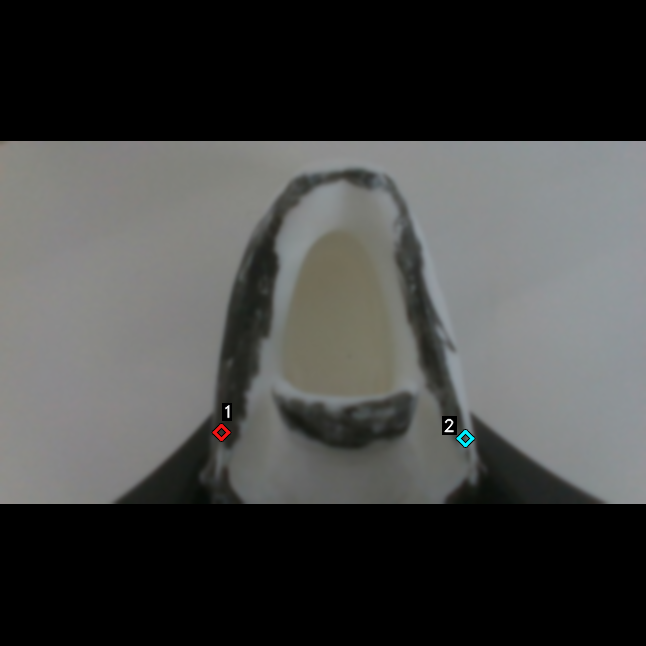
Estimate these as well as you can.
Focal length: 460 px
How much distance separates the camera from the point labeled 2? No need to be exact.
10 cm
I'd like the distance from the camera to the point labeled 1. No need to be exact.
10 cm
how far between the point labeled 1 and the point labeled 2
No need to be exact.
5 cm
